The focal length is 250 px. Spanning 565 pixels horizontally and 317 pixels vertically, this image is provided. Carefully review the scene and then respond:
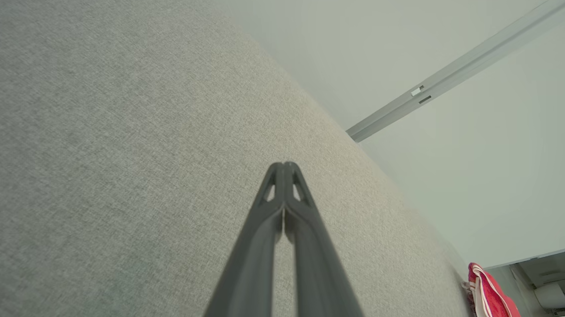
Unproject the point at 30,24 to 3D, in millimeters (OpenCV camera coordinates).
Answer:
(-180, -96, 158)

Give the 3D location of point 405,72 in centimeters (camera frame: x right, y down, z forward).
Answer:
(34.6, -24.2, 68.2)

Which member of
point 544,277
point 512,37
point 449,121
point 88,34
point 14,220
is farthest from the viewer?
point 544,277

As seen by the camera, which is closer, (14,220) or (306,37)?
(14,220)

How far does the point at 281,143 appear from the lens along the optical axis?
285mm

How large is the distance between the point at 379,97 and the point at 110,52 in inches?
27.90

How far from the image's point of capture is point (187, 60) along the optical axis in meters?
0.247

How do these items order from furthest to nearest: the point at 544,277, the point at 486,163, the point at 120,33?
the point at 544,277 → the point at 486,163 → the point at 120,33

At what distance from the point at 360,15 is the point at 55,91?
66.1 centimetres

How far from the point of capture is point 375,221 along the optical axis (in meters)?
0.350

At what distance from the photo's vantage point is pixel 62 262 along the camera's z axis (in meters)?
0.120

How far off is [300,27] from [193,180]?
0.608 meters

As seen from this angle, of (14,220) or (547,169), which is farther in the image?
(547,169)

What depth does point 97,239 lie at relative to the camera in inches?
5.24

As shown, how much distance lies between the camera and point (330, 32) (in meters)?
0.649

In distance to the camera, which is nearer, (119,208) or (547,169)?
(119,208)

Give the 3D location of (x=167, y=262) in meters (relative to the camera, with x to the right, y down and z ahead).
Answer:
(-0.073, 0.066, 0.152)

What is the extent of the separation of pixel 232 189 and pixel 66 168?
0.369 ft

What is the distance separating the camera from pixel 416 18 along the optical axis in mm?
596

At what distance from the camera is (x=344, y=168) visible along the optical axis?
366 millimetres

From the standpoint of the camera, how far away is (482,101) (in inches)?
27.49

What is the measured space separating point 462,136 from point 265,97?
753 millimetres

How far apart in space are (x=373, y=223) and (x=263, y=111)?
217 millimetres
